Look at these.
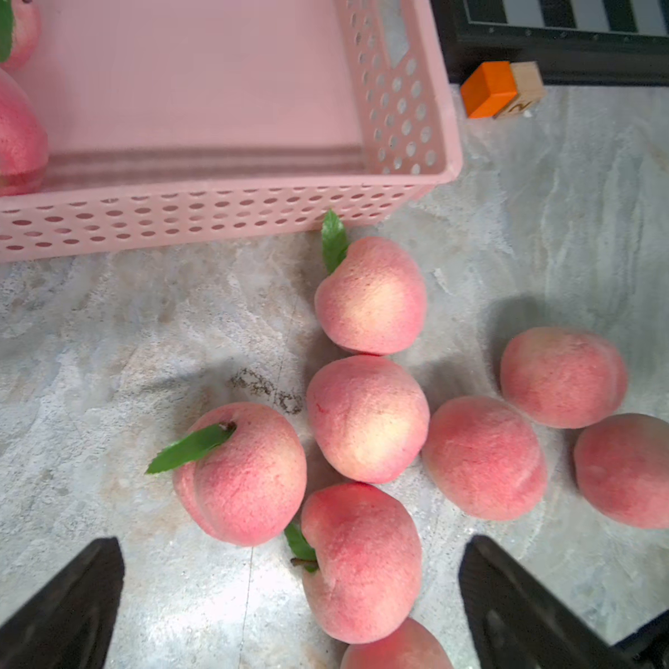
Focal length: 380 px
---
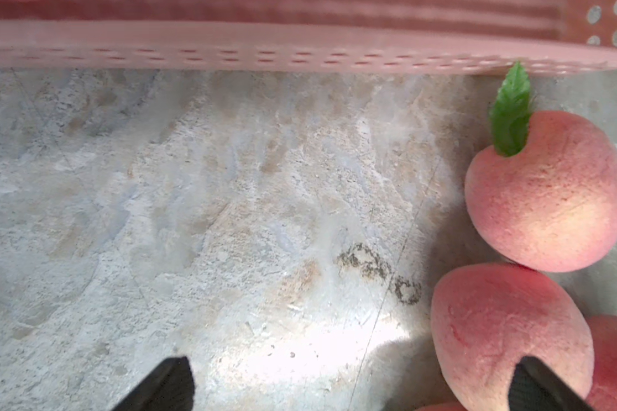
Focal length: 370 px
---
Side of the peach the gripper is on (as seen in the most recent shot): left
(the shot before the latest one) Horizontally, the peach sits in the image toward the right.
